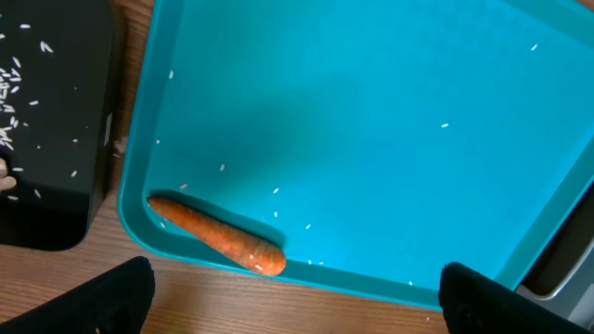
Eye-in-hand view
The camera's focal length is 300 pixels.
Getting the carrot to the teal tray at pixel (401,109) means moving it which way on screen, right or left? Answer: right
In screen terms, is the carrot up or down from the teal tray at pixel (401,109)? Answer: down
